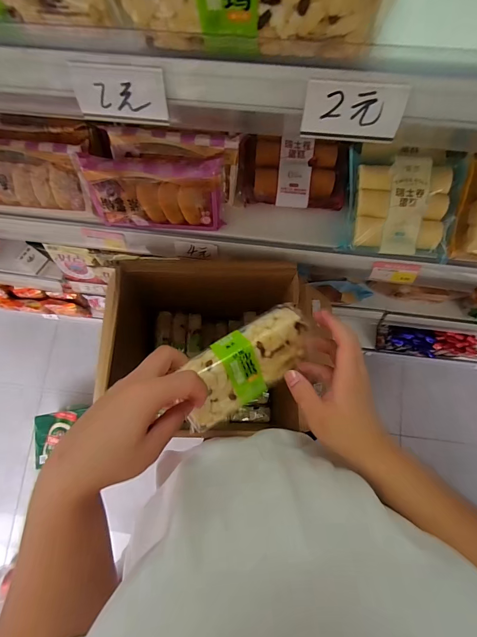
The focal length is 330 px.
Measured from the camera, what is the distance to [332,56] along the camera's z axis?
8.44 inches

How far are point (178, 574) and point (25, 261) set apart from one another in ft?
3.051

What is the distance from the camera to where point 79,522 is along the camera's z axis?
0.265 meters

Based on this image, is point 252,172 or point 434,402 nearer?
point 252,172

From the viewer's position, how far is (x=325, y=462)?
0.374 metres

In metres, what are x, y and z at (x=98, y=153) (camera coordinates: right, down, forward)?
(-0.203, -0.239, 0.479)

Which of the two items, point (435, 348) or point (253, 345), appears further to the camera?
point (435, 348)

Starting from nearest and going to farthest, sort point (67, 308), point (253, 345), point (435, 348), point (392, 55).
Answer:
point (392, 55) → point (253, 345) → point (435, 348) → point (67, 308)

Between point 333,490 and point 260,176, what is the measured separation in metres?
0.417

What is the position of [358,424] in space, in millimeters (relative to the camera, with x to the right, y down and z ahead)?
(121, 107, 333)

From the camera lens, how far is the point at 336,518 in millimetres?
263

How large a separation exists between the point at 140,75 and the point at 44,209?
34.6 cm

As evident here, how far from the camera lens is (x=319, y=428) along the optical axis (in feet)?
1.129

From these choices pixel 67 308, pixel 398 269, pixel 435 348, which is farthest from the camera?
pixel 67 308

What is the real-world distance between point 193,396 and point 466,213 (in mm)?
452

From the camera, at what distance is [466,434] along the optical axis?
4.479 ft

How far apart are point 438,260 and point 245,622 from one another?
0.481 m

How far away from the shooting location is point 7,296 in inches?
50.08

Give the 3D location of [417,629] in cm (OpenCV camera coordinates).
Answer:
(9.9, 17.3, 18.4)

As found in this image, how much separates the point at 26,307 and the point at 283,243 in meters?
1.209

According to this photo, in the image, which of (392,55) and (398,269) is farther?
(398,269)

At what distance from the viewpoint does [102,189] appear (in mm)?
456

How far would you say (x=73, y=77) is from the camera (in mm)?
240
